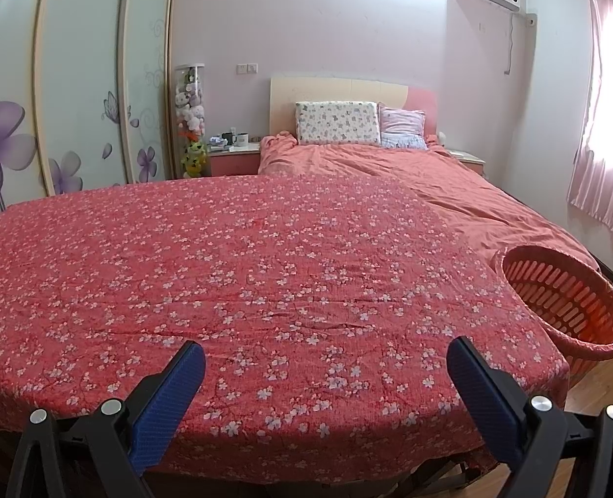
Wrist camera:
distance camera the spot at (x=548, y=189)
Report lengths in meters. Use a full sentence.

In camera coordinates, the spot at (x=548, y=189) has a depth of 2.174 m.

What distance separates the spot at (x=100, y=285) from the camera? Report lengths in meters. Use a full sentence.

From where the picture was taken, the spot at (x=100, y=285) is about 0.305 m away.

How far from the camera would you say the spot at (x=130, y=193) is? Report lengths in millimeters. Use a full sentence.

Measured from the camera, the spot at (x=130, y=193) is 576 mm away.

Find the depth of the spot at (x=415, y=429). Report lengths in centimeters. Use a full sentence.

The spot at (x=415, y=429) has a depth from the camera of 18.5 cm.

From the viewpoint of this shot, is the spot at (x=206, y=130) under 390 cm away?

Yes

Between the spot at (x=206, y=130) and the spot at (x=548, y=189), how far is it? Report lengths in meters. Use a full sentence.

The vector from the spot at (x=548, y=189) to the spot at (x=206, y=130) has a length of 3.191 m.

